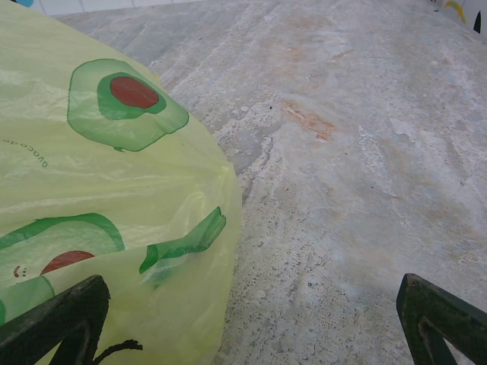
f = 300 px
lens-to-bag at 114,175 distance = 11.9 centimeters.
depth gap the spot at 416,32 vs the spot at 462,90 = 7.3 centimeters.
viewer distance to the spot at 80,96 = 10.5 centimeters.
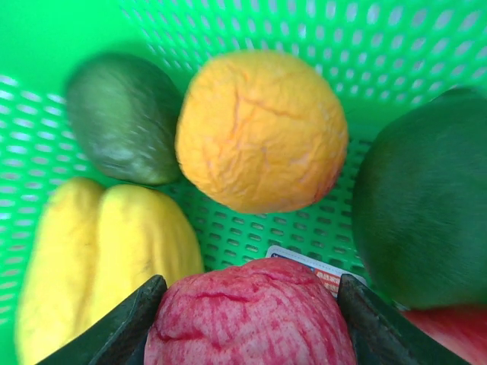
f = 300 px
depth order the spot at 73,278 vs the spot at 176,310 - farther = The spot at 73,278.
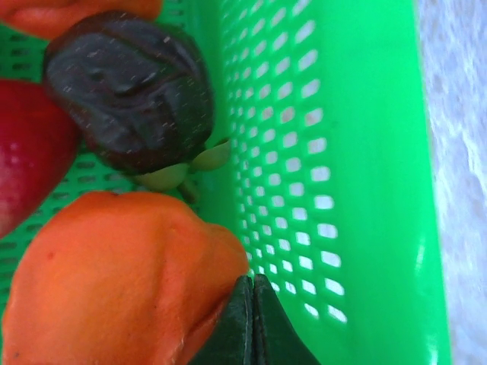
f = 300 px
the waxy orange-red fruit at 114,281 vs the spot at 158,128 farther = The spot at 158,128.
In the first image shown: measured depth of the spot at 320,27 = 32.3 centimeters.
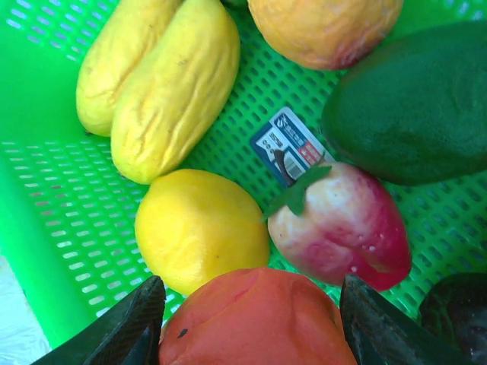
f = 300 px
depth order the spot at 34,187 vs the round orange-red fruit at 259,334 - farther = The spot at 34,187.
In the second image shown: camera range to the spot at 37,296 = 15.2 centimeters.
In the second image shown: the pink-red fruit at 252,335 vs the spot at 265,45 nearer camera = The pink-red fruit at 252,335.
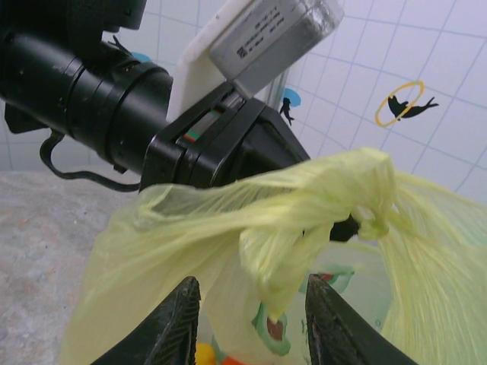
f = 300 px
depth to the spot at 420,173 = 55.3 centimeters.
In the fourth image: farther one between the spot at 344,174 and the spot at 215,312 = The spot at 344,174.
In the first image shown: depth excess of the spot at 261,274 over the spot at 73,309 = 5.9 centimeters.
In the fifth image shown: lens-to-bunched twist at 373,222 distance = 14.5 centimeters.
